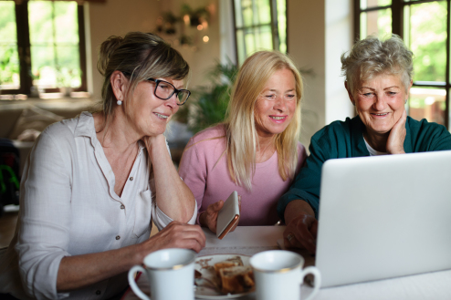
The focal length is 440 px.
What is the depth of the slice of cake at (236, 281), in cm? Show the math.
Edge pixels: (220, 279), (253, 279)
Real size ≈ 6.6 cm
Apparent size = 253 - 220 = 33 px
Depth = focal length * real size / apparent size = 440 * 6.6 / 33 = 88.0 cm
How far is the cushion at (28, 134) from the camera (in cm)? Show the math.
Edge pixels: (18, 135), (39, 135)
Real size ≈ 21.7 cm
Apparent size = 39 - 18 = 21 px
Depth = focal length * real size / apparent size = 440 * 21.7 / 21 = 454.7 cm
